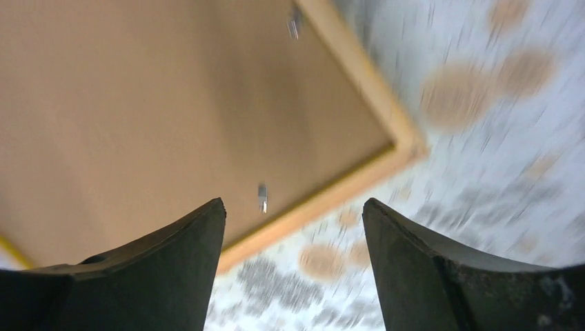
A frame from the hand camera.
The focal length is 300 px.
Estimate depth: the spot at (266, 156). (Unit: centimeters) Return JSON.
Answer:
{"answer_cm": 24.0}
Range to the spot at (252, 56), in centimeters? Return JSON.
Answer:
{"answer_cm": 21.2}
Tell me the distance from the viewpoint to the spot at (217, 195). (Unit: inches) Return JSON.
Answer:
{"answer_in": 10.4}
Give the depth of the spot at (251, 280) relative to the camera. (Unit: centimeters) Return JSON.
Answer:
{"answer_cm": 29.4}
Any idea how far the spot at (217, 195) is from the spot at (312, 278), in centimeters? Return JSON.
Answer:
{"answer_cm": 11.6}
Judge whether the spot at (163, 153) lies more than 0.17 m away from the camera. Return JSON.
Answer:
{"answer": true}
